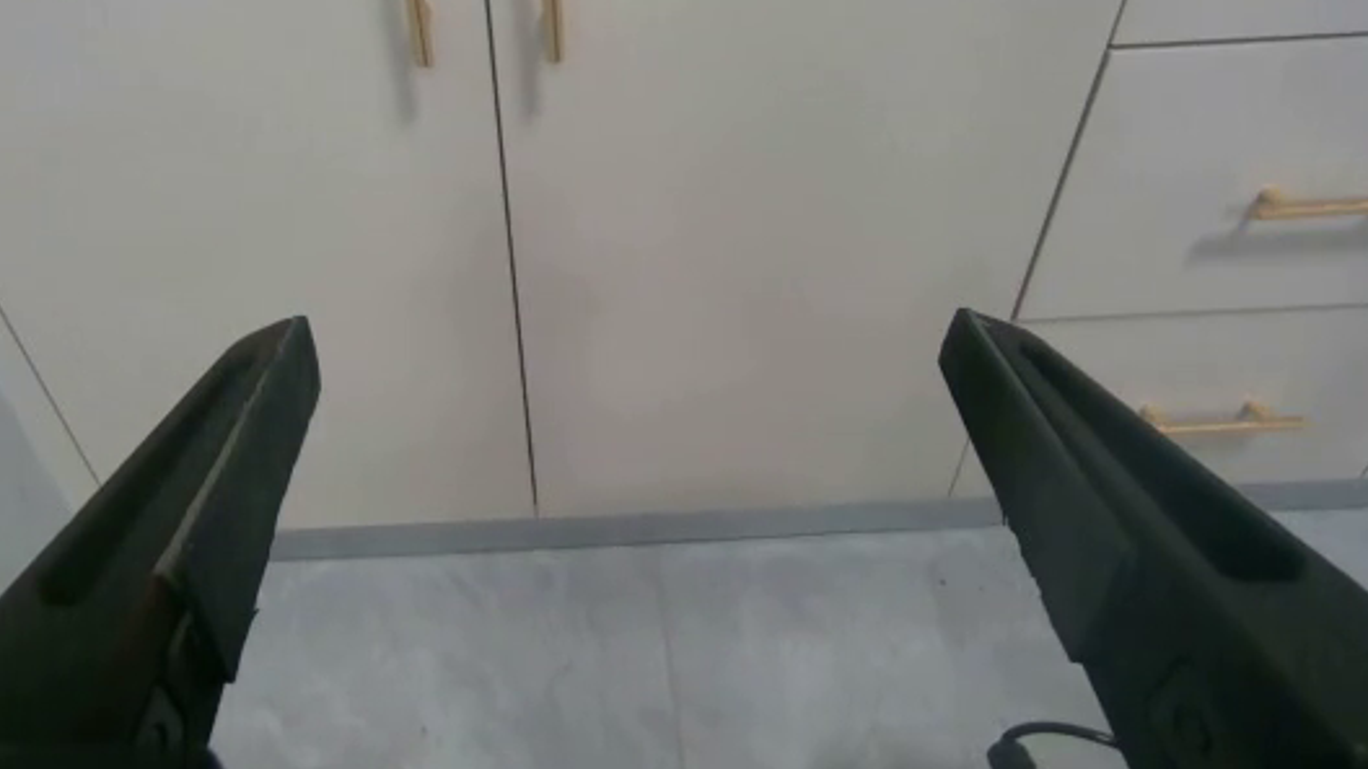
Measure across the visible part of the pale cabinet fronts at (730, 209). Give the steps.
Physical size ≈ 40.1 cm
Edge pixels: (516, 209), (1045, 209)
Apparent size = 1045 - 516 = 529 px
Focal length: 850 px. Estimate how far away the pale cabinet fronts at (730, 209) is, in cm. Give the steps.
Depth = focal length · physical size / apparent size = 850 · 40.1 / 529 = 64.4 cm
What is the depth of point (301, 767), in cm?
76.1
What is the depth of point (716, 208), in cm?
62.1
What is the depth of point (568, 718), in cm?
78.7
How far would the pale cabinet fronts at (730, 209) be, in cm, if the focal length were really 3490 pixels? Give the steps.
Depth = focal length · physical size / apparent size = 3490 · 40.1 / 529 = 264.6 cm
